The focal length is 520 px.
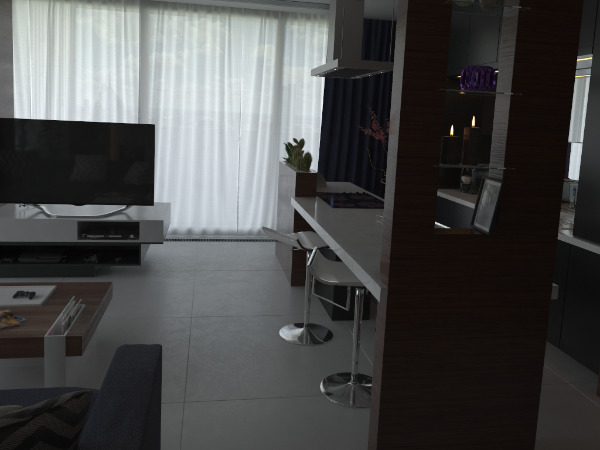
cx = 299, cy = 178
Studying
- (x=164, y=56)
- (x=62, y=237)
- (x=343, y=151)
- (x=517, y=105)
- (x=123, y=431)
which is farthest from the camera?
(x=343, y=151)

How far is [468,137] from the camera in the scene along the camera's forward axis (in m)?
2.05

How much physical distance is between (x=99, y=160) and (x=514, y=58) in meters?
3.45

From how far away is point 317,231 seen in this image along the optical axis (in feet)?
10.5

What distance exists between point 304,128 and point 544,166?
13.3 ft

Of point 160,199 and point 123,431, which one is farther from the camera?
point 160,199

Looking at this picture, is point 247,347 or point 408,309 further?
point 247,347

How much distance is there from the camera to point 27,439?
1226mm

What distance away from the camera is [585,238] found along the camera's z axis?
310 centimetres

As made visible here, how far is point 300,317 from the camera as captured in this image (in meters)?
3.67

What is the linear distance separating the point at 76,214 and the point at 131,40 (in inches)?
84.2

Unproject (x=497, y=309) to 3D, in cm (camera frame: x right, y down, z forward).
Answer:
(82, 54, 215)

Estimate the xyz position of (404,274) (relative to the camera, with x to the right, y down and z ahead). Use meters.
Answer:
(0.41, 0.38, 2.05)

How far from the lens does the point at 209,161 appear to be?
5834mm

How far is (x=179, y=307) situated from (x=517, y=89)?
2.76 meters

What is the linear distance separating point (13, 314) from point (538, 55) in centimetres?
273

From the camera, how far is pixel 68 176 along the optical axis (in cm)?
433

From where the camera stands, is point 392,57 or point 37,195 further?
point 392,57

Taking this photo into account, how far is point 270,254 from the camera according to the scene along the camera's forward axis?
5298mm

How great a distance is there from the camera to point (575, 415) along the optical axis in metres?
2.59

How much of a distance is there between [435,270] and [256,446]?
108 cm

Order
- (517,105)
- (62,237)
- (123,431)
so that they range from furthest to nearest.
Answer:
1. (62,237)
2. (517,105)
3. (123,431)

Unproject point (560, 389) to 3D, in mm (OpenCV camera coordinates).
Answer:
(1428, 1155, 2839)
